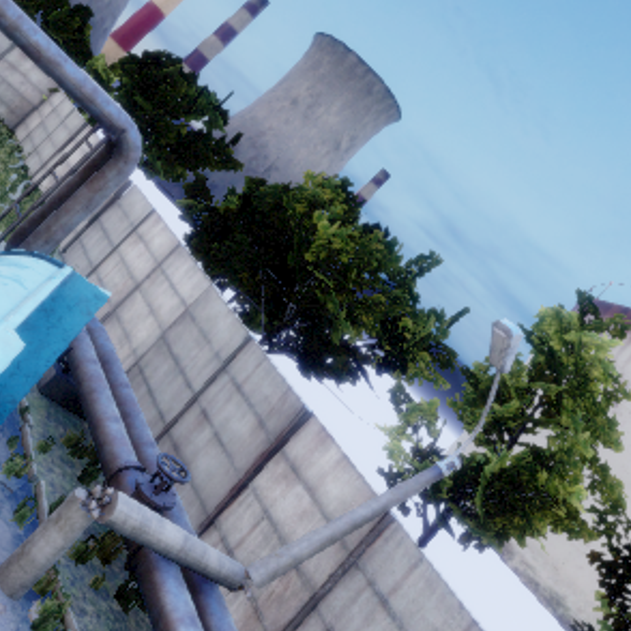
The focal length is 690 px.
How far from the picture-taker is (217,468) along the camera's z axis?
15280 mm

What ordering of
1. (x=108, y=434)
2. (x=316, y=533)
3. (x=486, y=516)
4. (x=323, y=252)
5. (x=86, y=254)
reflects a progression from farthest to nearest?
(x=86, y=254) → (x=323, y=252) → (x=486, y=516) → (x=108, y=434) → (x=316, y=533)

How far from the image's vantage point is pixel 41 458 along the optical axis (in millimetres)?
13143

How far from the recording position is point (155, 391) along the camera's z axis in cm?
1788

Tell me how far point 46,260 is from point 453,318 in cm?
1386

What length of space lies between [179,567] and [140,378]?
26.8 feet

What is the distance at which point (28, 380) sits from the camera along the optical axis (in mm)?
12467

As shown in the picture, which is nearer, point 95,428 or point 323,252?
point 95,428

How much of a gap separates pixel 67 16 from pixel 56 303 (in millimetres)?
35784

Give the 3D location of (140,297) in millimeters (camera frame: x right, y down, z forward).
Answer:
(-5197, -715, 20781)

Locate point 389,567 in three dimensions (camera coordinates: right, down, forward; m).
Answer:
(1.19, 3.86, 12.10)

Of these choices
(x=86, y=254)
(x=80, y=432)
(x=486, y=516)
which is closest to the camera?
(x=80, y=432)

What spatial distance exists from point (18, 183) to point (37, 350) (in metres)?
17.9

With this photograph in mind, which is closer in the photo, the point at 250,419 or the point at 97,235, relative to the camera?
the point at 250,419

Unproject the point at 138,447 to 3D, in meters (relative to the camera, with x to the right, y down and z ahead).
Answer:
(-3.35, 2.32, 13.84)

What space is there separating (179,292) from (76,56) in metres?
28.8

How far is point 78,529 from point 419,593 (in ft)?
17.2

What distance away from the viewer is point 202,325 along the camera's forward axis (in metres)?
18.1

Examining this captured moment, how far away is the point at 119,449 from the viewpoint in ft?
41.6

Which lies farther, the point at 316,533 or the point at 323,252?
the point at 323,252

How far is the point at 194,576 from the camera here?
37.9ft

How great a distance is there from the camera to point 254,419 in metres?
15.3

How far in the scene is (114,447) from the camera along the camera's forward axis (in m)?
12.7
